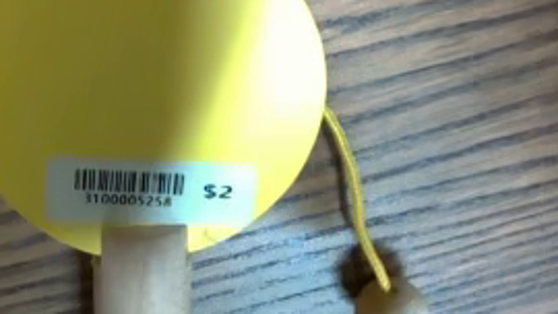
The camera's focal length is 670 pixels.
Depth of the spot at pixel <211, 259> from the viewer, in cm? It's about 11.5 cm away.
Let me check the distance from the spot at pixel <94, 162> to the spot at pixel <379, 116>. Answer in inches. Just about 1.8 in.
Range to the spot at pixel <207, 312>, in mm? I'd say 120 mm.
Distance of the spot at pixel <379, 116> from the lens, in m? About 0.110 m from the camera.
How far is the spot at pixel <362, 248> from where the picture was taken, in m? Estimated at 0.120 m.
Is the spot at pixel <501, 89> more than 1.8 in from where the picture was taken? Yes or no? Yes.
